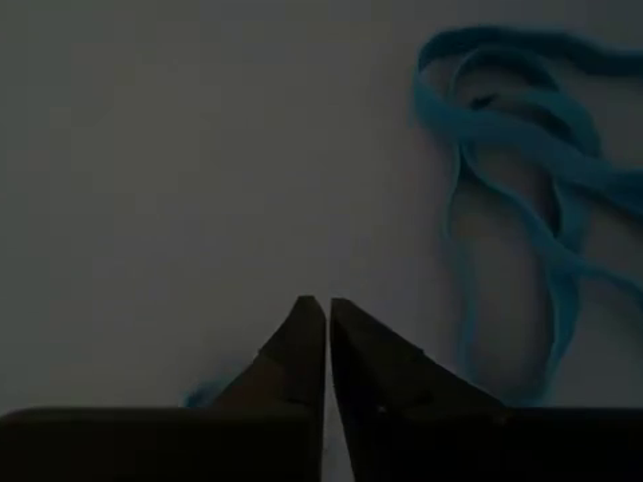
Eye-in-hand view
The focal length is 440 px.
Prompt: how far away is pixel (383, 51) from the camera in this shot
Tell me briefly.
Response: Roughly 22 cm from the viewpoint.

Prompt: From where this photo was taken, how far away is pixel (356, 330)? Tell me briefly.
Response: Looks like 9 cm.

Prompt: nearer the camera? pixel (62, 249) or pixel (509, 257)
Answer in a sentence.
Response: It looks like pixel (509, 257) is nearer.

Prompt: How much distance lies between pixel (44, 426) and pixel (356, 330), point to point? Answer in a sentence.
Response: My estimate is 6 cm.

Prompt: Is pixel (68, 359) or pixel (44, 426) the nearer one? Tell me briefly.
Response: Should be pixel (44, 426).

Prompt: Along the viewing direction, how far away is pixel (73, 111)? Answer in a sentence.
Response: It's roughly 25 cm from the lens.

